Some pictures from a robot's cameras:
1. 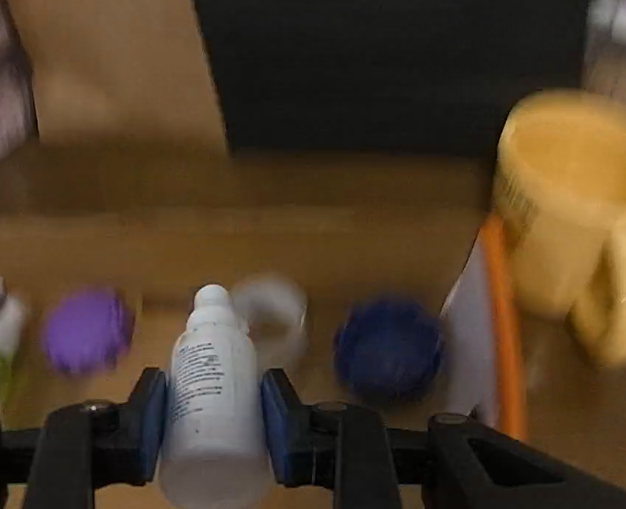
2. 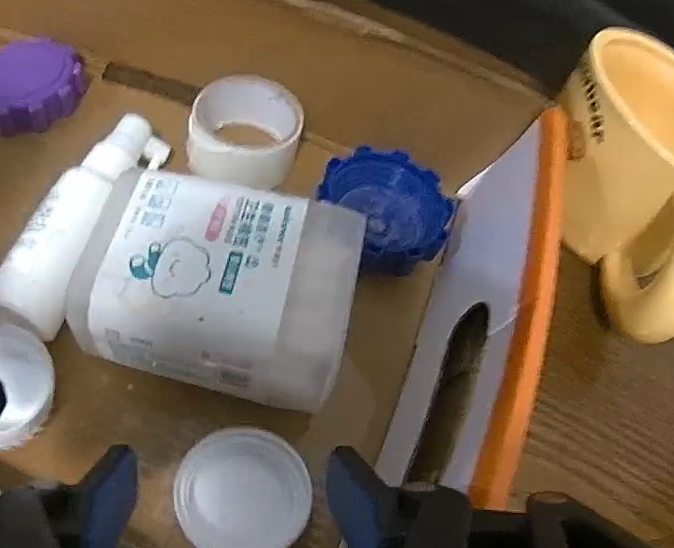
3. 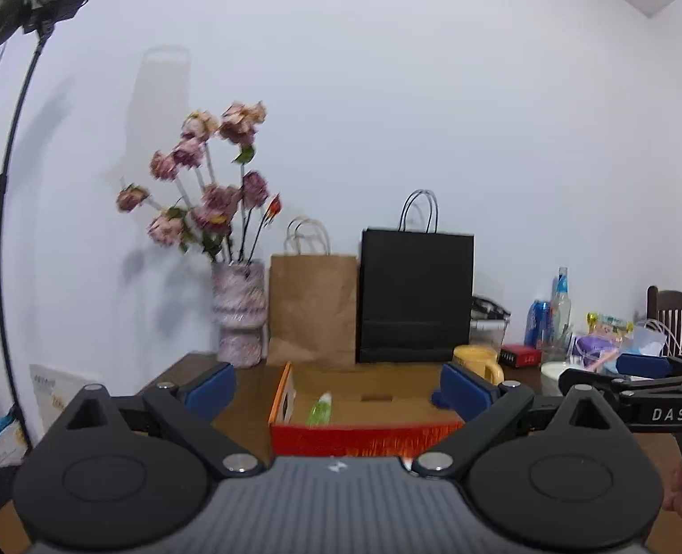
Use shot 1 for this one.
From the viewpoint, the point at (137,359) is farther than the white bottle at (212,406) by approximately 176 millimetres.
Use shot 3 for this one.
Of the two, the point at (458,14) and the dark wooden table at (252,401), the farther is the point at (458,14).
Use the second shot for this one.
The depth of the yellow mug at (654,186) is 221 millimetres.
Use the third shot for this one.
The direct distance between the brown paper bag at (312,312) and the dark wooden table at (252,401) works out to 270 millimetres.
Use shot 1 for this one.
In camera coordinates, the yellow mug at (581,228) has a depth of 240 millimetres.
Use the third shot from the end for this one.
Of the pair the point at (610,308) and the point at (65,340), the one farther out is the point at (65,340).
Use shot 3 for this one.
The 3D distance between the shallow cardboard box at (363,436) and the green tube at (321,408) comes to 157 millimetres.
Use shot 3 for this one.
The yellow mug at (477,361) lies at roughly 609 millimetres from the camera.
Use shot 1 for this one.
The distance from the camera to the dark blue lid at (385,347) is 266 millimetres.
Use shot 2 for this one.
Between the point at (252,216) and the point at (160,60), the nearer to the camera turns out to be the point at (252,216).
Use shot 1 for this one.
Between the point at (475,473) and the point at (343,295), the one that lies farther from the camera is the point at (343,295).
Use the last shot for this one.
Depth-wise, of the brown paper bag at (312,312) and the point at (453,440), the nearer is the point at (453,440).
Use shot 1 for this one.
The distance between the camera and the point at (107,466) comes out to 86 millimetres.
